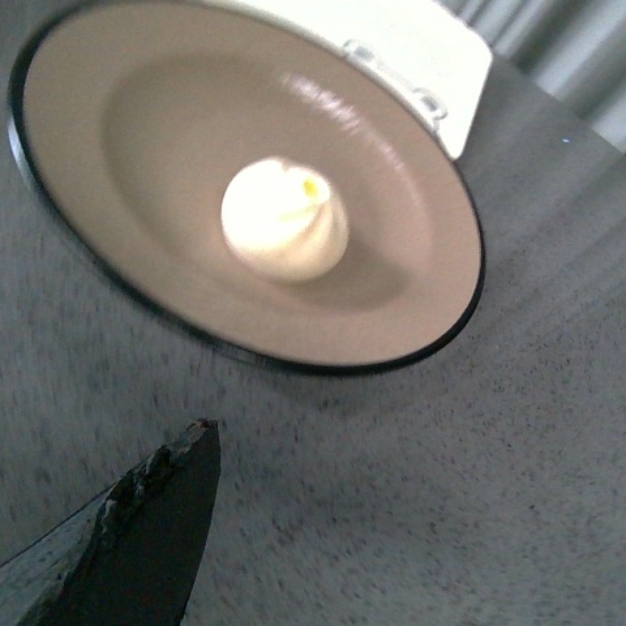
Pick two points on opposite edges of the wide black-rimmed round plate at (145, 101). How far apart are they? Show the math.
Actual size ≈ 21.1 cm
Edge pixels: (23, 54), (470, 312)
Size in pixels = sqrt((470 - 23)^2 + (312 - 54)^2) = 516 px
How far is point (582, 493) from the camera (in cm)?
29.5
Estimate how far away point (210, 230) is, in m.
0.24
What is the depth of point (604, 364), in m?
0.37
